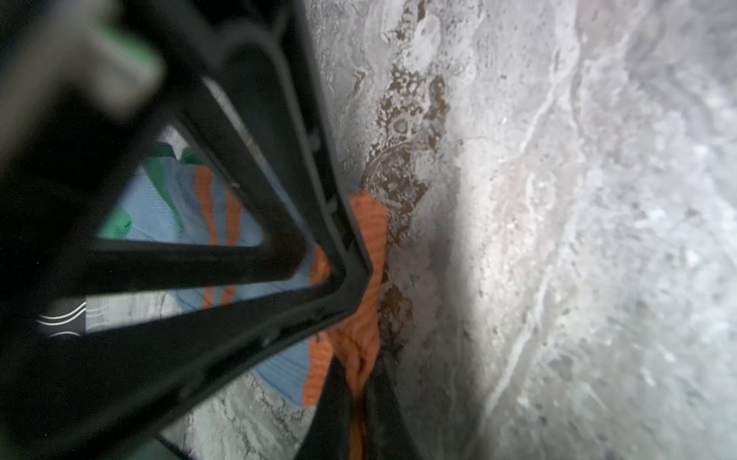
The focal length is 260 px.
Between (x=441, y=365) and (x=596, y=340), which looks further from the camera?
(x=441, y=365)

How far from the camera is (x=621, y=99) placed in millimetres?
60

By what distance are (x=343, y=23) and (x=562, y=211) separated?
0.336ft

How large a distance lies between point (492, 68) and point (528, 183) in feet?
0.11

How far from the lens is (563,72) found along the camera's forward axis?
0.217 ft

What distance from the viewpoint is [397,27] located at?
9.3 cm

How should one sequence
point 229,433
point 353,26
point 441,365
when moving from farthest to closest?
point 229,433
point 353,26
point 441,365

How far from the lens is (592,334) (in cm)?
6.3

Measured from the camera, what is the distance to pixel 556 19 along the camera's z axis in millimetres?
67

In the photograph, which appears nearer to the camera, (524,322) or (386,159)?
(524,322)

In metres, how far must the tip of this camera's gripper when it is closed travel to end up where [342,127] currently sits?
0.09

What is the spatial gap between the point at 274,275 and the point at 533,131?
90mm

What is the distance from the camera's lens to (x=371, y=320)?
0.09m

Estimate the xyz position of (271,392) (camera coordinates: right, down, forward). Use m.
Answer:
(-0.046, 0.084, 0.132)

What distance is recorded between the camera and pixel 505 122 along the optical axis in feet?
0.24

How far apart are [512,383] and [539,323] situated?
1.8cm

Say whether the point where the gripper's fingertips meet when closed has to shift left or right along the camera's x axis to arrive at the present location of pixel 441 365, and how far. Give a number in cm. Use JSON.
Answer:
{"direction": "right", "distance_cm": 2.6}

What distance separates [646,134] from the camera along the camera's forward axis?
0.06 m

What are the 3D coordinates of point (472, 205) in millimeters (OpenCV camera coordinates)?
(33, -3, 78)

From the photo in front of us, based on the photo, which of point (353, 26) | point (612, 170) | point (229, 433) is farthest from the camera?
point (229, 433)

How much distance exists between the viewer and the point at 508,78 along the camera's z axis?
73mm

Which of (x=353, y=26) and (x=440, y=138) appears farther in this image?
(x=353, y=26)

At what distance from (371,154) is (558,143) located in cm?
5.7

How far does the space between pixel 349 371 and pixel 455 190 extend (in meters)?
0.06

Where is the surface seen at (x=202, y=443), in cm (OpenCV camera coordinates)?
(-10.7, 14.2, 17.3)

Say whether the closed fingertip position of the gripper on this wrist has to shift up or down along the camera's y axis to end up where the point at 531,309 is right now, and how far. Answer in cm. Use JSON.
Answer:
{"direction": "up", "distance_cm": 2.7}

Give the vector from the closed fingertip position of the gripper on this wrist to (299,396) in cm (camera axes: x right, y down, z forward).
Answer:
(-2.8, 2.6, 2.4)
